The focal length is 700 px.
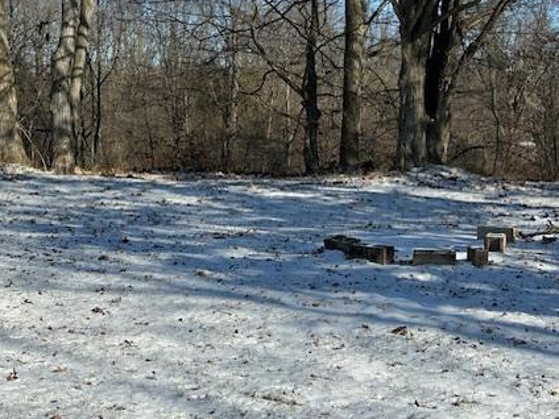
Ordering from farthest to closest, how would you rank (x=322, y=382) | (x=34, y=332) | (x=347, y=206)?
(x=347, y=206)
(x=34, y=332)
(x=322, y=382)

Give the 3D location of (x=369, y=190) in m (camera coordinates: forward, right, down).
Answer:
(10.23, 1.34, -0.28)

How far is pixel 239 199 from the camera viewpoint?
9.45 meters

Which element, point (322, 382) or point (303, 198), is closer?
point (322, 382)

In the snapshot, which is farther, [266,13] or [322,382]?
[266,13]

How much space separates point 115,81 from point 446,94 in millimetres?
21753

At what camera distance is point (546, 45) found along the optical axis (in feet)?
75.3

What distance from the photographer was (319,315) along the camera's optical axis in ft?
16.6

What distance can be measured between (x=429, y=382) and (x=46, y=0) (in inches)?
1354

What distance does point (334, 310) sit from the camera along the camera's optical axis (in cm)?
517

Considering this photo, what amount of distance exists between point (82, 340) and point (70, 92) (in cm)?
1075

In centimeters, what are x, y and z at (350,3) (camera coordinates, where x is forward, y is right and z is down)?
(1257, 129, -380)

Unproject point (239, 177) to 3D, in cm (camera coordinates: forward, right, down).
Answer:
(1208, -69, -56)

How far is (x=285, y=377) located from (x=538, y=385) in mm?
1431

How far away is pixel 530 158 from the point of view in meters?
26.9

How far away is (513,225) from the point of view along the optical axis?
8076mm

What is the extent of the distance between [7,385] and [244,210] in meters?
5.13

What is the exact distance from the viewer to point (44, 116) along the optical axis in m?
29.5

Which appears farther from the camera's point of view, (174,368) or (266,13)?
(266,13)

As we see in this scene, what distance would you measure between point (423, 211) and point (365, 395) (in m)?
5.56

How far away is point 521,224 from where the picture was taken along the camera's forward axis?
8.12 m

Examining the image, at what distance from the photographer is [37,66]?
2985cm

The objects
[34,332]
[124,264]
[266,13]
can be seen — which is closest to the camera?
[34,332]
